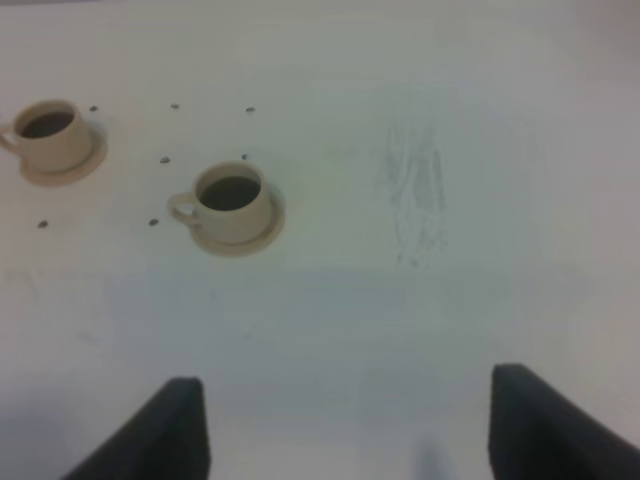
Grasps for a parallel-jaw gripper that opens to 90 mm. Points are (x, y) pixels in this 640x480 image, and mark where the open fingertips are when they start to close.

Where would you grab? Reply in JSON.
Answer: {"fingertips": [[193, 238], [274, 190]]}

